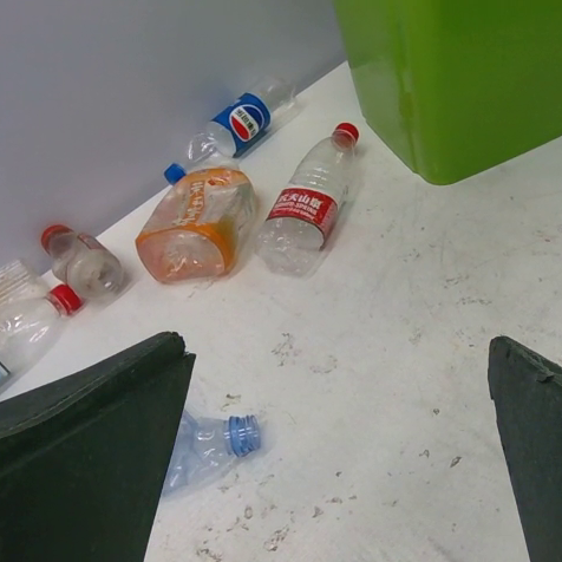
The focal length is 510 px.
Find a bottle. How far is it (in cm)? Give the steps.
Location: (294, 233)
Opposite edges: (287, 186), (339, 209)
Apparent size = √((339 - 287)² + (209 - 186)²) = 57 px
Actual size ≈ 6.3 cm
Distance from the camera = focal length · actual size / apparent size = 510 · 6.3 / 57 = 56.4 cm
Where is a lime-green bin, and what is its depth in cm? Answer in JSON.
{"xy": [475, 66], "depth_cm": 50.3}
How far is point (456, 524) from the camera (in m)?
0.365
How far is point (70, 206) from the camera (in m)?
0.643
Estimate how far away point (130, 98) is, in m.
0.641
